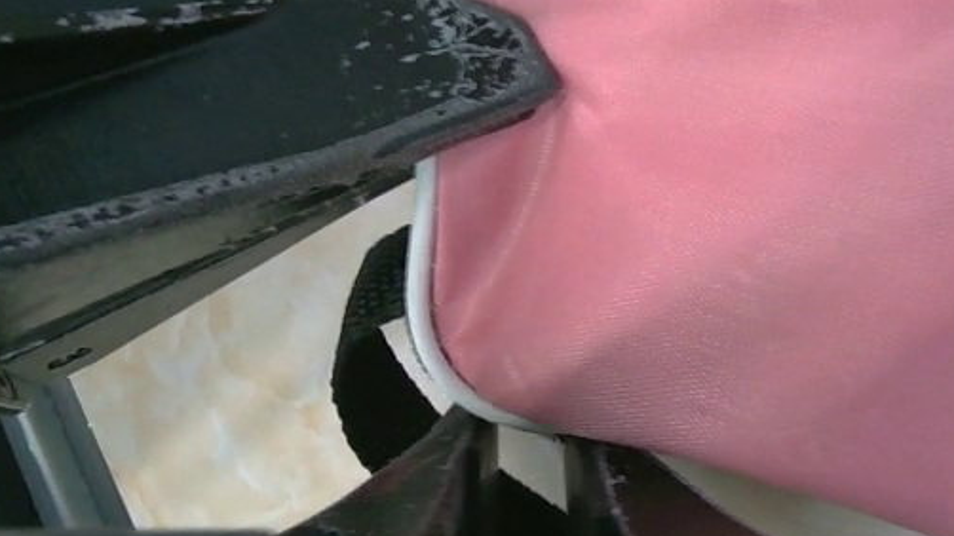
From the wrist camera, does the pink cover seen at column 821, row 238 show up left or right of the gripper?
right

